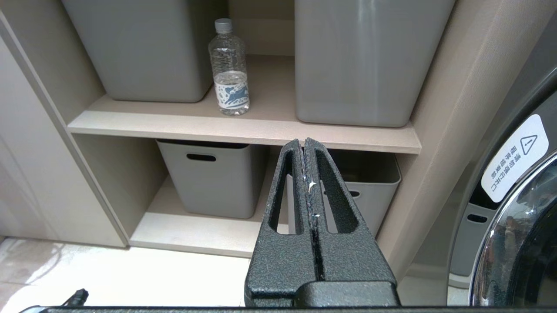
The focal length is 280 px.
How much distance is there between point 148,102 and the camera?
25.37 inches

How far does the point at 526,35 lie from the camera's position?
1.087 feet

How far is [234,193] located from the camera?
0.81 m

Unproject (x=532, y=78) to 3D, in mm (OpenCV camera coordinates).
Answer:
(262, -79, 275)

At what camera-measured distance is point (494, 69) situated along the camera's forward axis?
0.36m

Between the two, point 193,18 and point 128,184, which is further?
point 128,184

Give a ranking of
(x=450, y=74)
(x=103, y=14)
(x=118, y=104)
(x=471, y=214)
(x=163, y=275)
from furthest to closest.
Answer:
(x=163, y=275), (x=118, y=104), (x=103, y=14), (x=450, y=74), (x=471, y=214)

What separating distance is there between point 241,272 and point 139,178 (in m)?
0.42

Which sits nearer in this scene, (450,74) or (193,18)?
(450,74)

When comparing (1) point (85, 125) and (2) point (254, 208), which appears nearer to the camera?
(1) point (85, 125)

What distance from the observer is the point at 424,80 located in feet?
1.68

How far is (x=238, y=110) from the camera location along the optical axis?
1.962ft

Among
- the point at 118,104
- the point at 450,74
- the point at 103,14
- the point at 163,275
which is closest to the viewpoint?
the point at 450,74

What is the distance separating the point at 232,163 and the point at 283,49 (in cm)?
41.2

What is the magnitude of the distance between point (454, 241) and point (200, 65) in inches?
22.54

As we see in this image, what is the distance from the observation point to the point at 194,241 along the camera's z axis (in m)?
0.83

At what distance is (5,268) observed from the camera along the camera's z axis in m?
0.79

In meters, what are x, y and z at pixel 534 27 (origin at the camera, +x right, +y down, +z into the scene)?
(0.311, -0.155, 0.325)

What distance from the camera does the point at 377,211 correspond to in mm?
669

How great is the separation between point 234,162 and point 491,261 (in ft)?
1.83

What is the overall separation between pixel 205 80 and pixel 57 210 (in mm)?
536

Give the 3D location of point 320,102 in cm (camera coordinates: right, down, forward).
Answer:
(8.4, -10.4, 53.9)

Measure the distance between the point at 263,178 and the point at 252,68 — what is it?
1.221ft
